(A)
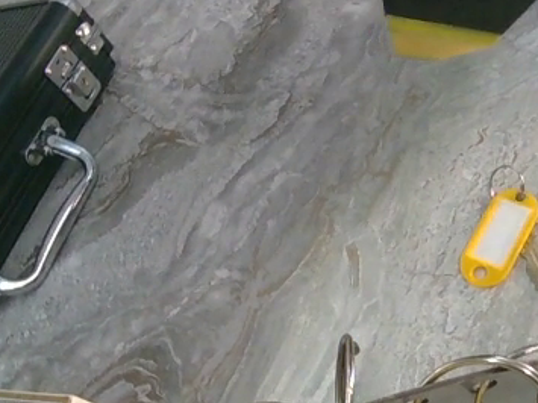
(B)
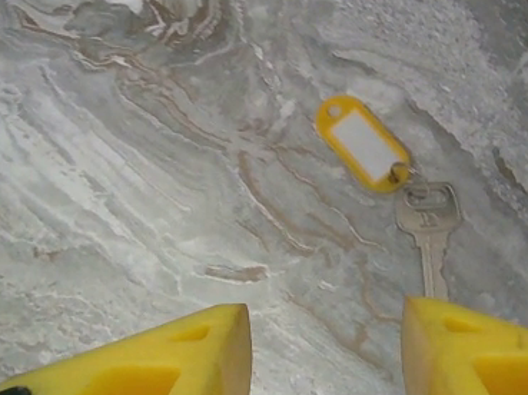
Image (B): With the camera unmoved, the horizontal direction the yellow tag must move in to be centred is left.
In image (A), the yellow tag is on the right.
